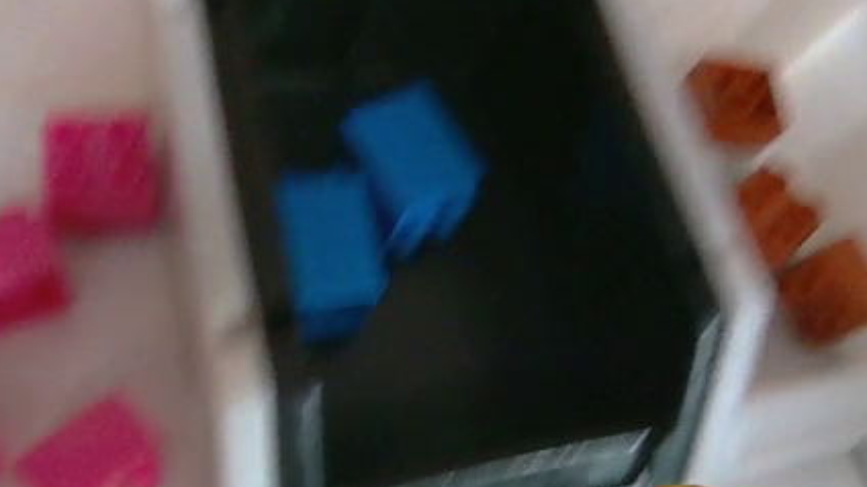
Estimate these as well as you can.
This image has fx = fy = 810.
Input: Holding which one near the lens would still let the robot see more of the scene, the black tray at pixel 520,371 or the square blue plastic brick at pixel 424,168?
Output: the square blue plastic brick
Input: In a smallest-to-largest lineup, would putting the square blue plastic brick at pixel 424,168 before the black tray at pixel 520,371 be a mistake?
Output: no
